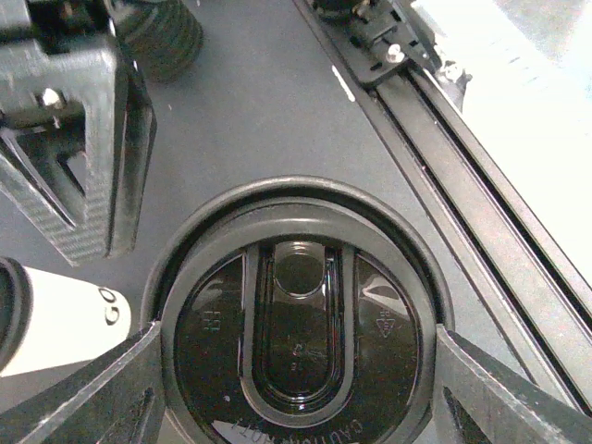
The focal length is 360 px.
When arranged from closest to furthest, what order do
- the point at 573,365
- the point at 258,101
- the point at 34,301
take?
1. the point at 573,365
2. the point at 34,301
3. the point at 258,101

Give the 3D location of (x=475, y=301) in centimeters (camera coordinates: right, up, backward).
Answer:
(11.9, -5.1, -24.0)

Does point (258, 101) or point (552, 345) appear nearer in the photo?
point (552, 345)

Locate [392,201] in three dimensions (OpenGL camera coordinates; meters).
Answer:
(0.073, 0.018, -0.278)

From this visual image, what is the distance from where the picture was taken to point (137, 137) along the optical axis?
0.187 metres

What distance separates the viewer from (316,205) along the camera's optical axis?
0.335 ft

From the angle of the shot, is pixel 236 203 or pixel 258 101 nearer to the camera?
pixel 236 203

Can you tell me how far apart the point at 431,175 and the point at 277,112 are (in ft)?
0.502

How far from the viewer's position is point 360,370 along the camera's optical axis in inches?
3.48

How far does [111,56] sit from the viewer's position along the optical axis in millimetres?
130

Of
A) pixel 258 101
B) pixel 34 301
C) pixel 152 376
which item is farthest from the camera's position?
pixel 258 101

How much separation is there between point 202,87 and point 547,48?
0.310 metres

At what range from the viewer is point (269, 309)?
0.091 metres

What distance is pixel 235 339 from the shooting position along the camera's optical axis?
9.0cm

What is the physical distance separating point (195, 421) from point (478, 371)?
67 millimetres

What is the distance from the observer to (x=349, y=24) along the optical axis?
0.324 m

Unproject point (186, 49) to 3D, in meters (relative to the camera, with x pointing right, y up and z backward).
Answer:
(-0.120, 0.189, -0.390)

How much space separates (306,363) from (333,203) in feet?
0.142

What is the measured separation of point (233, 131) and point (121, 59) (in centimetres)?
21.9

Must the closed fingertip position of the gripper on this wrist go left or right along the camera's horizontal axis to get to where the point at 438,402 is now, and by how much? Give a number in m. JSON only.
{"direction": "right", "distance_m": 0.035}

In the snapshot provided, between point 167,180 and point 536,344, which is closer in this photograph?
point 536,344

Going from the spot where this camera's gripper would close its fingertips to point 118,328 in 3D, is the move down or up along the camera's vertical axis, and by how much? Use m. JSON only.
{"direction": "down", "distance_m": 0.061}

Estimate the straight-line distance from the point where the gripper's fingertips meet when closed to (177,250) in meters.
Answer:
0.044

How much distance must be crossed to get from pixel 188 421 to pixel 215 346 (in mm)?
20

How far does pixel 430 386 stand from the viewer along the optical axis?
3.53 inches

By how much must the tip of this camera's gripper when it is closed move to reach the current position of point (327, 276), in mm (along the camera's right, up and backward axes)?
(7, 20, 5)

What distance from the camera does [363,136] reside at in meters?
0.302
